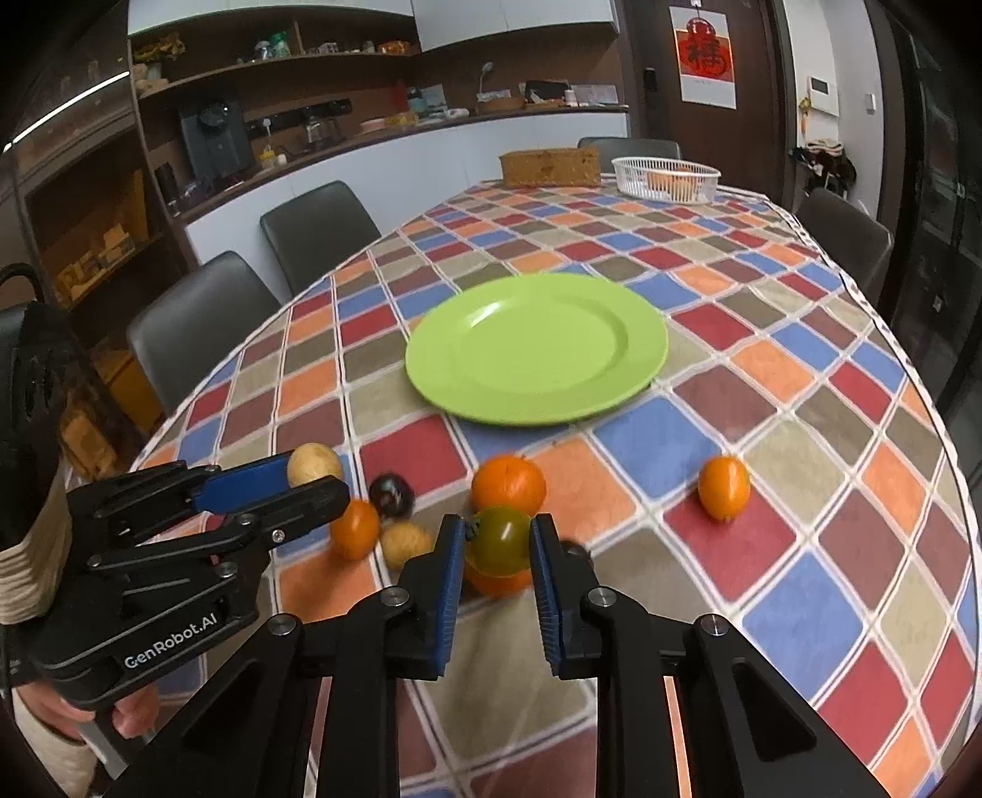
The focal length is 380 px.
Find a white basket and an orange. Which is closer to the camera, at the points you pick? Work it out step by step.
White basket: pixel (645, 178), depth ≈ 63.6 cm
Orange: pixel (506, 480), depth ≈ 19.4 cm
Comparison: 19.4 < 63.6
Closer: orange
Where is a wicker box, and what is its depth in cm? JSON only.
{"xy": [568, 164], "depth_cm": 77.9}
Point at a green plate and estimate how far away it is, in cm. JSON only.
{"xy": [537, 347], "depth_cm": 31.8}
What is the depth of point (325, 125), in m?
1.182
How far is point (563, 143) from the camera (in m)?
1.521
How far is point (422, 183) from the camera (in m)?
1.470
